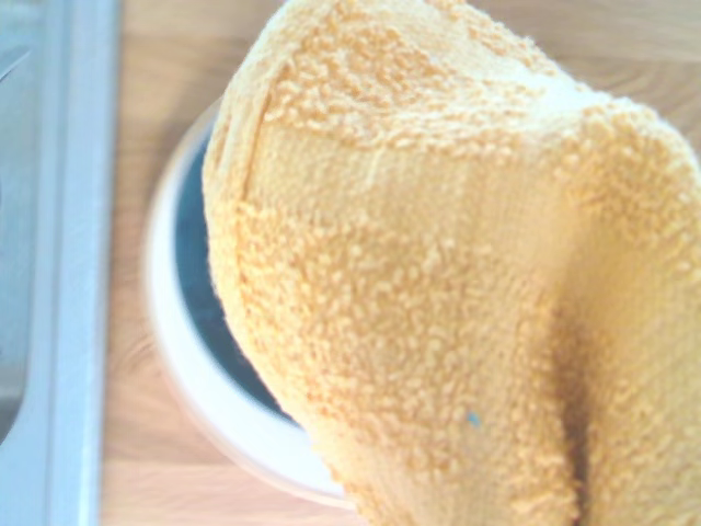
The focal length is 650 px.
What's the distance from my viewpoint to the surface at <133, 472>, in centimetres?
38.7 cm
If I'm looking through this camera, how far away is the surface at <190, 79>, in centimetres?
38.6 cm
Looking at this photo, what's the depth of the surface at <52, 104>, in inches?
15.0 in
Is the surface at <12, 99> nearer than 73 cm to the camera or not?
yes
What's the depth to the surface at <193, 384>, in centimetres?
38.4 cm
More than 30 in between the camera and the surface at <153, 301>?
no
